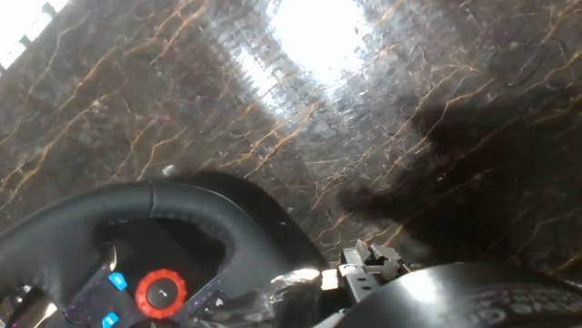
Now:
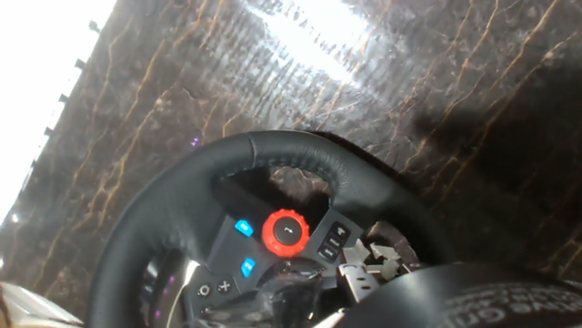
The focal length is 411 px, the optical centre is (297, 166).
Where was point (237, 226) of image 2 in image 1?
[111, 278]
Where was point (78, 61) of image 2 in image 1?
[24, 37]
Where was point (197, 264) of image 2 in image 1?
[57, 308]
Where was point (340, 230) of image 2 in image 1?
[219, 302]
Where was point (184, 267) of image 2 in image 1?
[45, 305]
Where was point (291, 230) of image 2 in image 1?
[165, 294]
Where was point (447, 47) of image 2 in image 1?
[385, 141]
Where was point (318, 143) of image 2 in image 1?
[225, 209]
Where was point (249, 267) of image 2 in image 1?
[110, 322]
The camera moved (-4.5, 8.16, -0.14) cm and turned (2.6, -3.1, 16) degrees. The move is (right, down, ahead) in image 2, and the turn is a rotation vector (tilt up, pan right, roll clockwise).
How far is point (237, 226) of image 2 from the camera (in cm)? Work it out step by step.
In image 1: (111, 278)
Lens distortion: small
With the camera's turn undone = (111, 278) rotated by (-2.6, 3.1, -16) degrees = (174, 340)
Disparity in y = 340 - 226 = 114 px
Pixels from centre = 340 - 166 = 174 px
Depth = (focal length * move down - pixels from centre * move ahead) / disparity = (411 * 8.16 - 174 * (-0.14)) / 114 = (3353.76 - (-24.36)) / 114 = 3378.12 / 114 = 29.6 cm
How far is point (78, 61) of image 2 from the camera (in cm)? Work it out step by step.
In image 1: (24, 37)
Lens distortion: small
With the camera's turn undone = (24, 37) rotated by (-2.6, 3.1, -16) degrees = (36, 134)
Disparity in y = 134 - 61 = 73 px
Pixels from centre = 134 - 166 = -32 px
Depth = (focal length * move down - pixels from centre * move ahead) / disparity = (411 * 8.16 - (-32) * (-0.14)) / 73 = (3353.76 - 4.48) / 73 = 3349.28 / 73 = 45.9 cm
